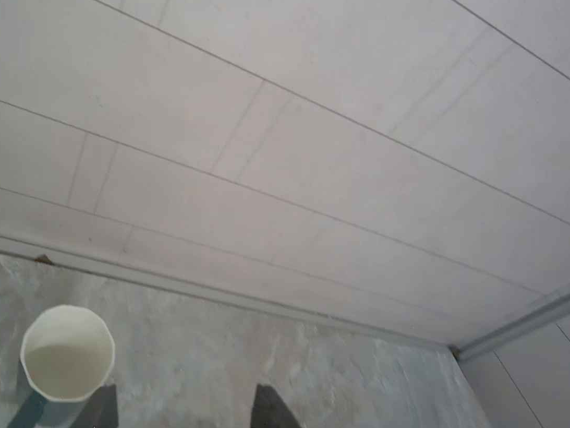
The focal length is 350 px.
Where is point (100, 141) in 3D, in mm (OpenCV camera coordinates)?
(-220, -81, 375)

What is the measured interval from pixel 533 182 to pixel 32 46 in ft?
2.16

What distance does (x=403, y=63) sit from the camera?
41.4 centimetres

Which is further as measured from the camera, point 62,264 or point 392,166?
point 392,166

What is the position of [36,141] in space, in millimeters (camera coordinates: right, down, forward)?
(-292, -81, 350)

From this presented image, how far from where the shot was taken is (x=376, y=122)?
1.514 feet

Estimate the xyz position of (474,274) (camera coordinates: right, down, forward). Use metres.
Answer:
(0.320, 0.100, 0.756)

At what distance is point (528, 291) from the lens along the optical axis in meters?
0.83

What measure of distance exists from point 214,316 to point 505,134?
1.449ft

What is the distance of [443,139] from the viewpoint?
0.51 meters

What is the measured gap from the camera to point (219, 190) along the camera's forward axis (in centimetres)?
47.7

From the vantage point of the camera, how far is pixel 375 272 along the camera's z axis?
0.70 m

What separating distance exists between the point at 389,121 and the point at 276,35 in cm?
18.0

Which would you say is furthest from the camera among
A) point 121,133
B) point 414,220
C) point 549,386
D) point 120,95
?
point 549,386

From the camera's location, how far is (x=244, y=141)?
17.05 inches

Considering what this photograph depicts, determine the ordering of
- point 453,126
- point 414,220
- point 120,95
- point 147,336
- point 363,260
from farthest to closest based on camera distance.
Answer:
point 363,260 → point 414,220 → point 453,126 → point 147,336 → point 120,95

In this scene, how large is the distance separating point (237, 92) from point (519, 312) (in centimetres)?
77.0

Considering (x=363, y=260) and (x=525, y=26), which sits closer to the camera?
(x=525, y=26)

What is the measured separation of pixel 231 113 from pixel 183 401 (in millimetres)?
340

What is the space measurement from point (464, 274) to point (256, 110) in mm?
527

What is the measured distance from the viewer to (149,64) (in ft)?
1.09

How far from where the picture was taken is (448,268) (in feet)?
2.39

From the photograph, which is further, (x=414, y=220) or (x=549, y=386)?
(x=549, y=386)
